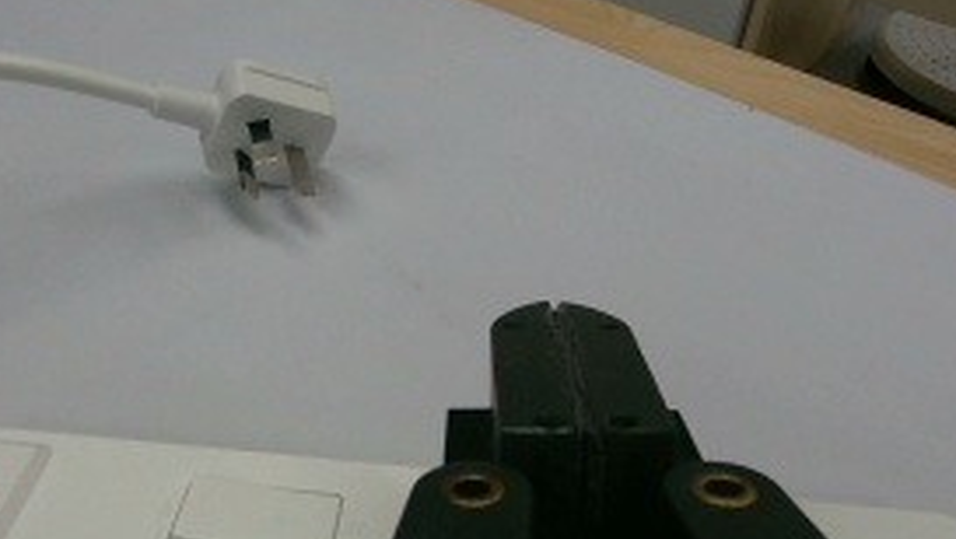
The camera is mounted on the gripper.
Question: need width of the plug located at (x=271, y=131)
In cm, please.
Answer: about 3.6 centimeters

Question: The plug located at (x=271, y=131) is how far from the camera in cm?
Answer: about 23.4 centimeters

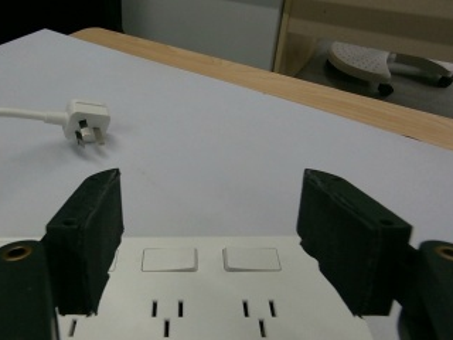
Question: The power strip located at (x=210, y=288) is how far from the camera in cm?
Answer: about 15.4 centimeters

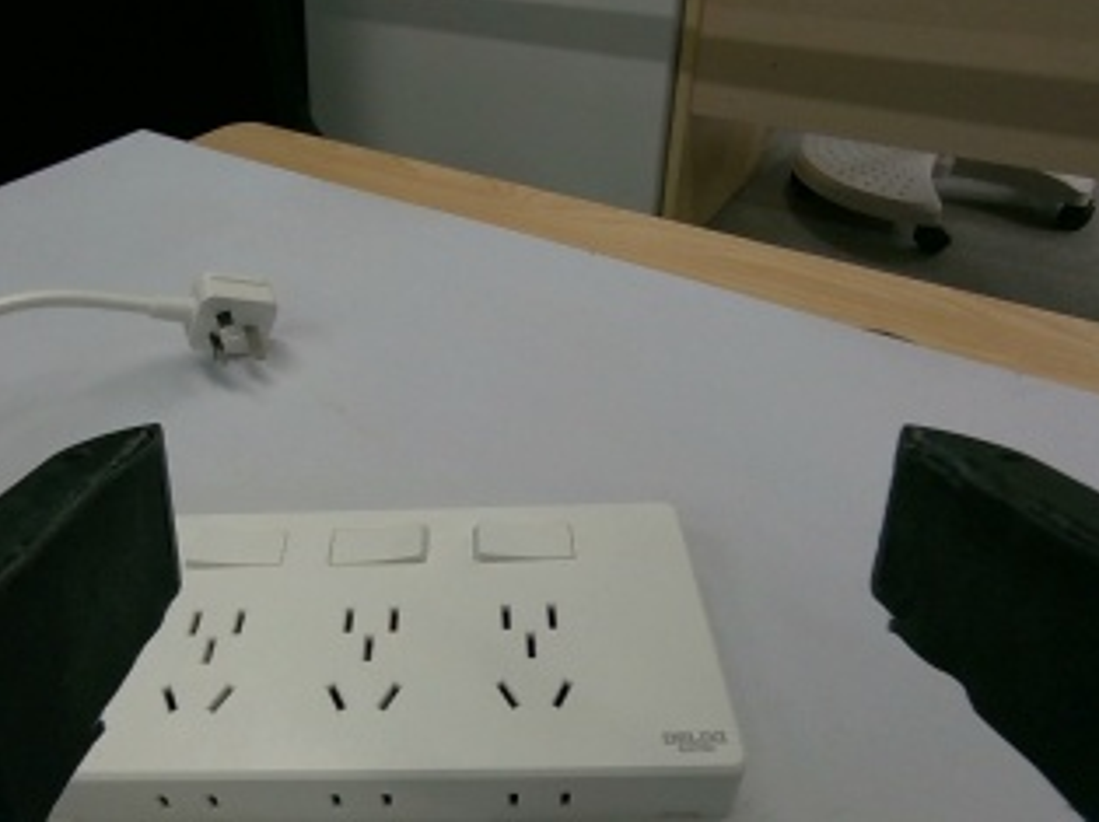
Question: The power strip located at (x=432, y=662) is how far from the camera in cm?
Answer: about 20.0 centimeters

